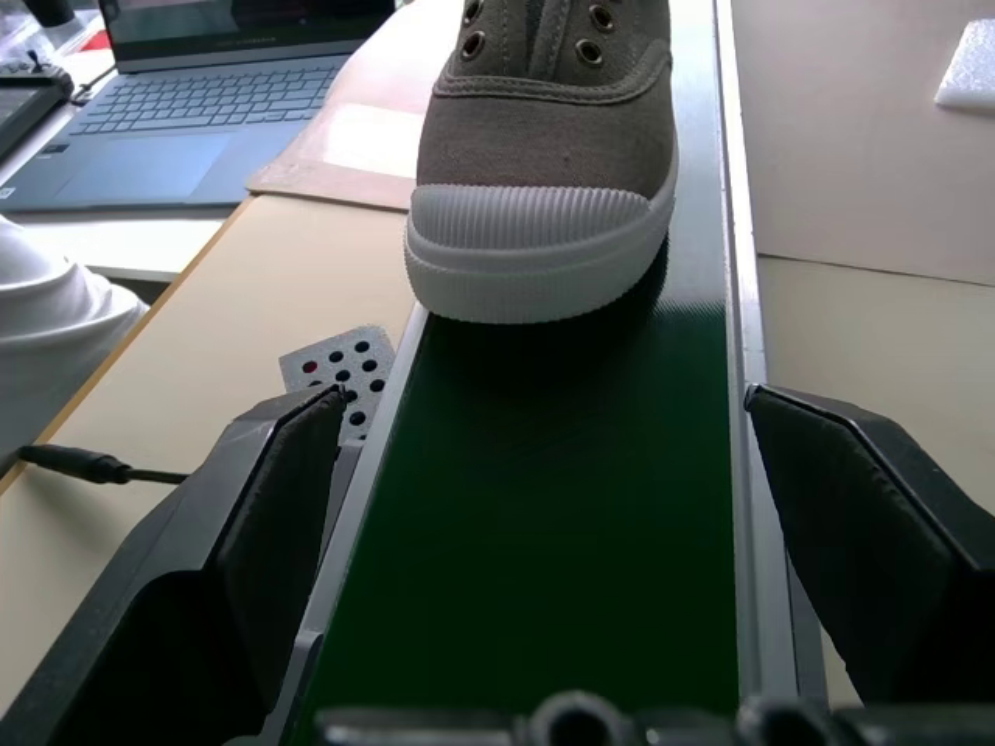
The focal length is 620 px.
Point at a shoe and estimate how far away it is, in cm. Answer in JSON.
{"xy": [544, 195], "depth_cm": 14.7}
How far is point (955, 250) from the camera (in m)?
0.254
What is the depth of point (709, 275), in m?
0.171
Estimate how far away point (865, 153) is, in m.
0.299
